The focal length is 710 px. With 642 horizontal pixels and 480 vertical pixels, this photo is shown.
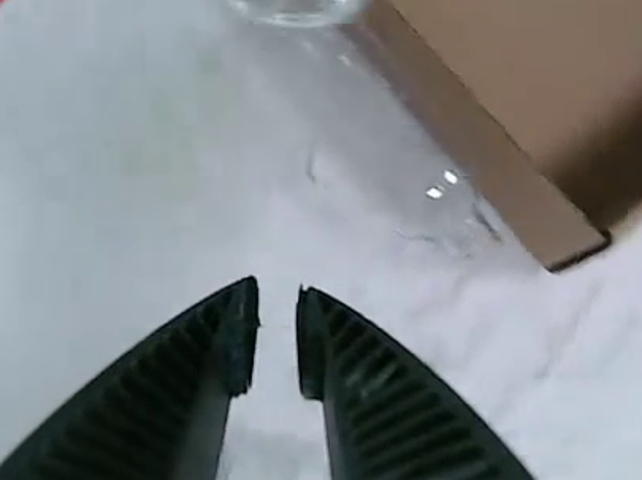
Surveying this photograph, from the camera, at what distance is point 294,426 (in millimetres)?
265

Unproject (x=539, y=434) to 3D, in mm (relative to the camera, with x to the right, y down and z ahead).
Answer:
(82, 73, 270)

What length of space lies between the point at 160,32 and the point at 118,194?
7.4cm

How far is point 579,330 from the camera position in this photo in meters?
0.28

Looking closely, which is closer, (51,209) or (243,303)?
(243,303)

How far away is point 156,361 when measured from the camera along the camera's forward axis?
113 millimetres

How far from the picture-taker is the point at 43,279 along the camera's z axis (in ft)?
0.89

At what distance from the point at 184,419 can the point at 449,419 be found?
0.123 ft

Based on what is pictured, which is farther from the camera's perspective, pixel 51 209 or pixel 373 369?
pixel 51 209

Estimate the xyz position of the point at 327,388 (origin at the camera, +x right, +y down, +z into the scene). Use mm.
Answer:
(1, 23, 112)

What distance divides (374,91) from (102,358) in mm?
154

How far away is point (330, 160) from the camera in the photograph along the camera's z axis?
0.958ft

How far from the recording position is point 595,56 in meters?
0.31

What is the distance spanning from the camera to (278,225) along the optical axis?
0.28 meters

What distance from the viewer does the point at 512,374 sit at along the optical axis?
275 millimetres

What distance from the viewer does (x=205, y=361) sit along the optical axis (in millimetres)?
115

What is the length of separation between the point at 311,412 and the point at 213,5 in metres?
0.17

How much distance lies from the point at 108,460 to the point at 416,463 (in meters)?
0.04

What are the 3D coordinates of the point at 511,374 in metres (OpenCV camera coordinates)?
(0.073, 0.051, 0.275)

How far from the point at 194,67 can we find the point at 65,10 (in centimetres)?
6.0
